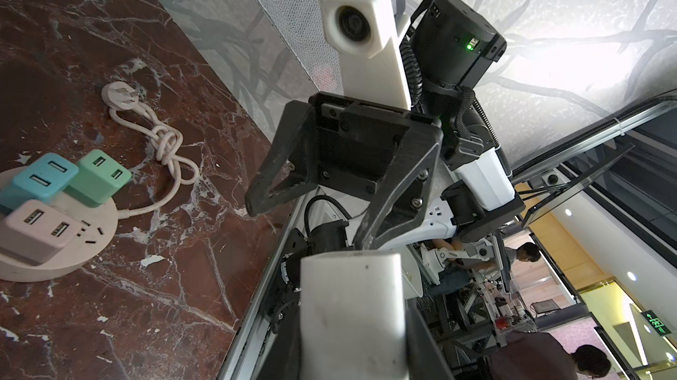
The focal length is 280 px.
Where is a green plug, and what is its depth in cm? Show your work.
Position in the image: (102, 175)
Endpoints: (80, 201), (112, 158)
Size in pixels = sqrt((112 - 80)^2 + (201 - 158)^2) = 54 px
True size: about 5.2 cm
Distance from the camera = focal length * true size / size in pixels = 280 * 5.2 / 54 = 27.0 cm
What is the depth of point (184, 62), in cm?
56.1
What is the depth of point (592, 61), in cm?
65.1
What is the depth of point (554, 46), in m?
0.64
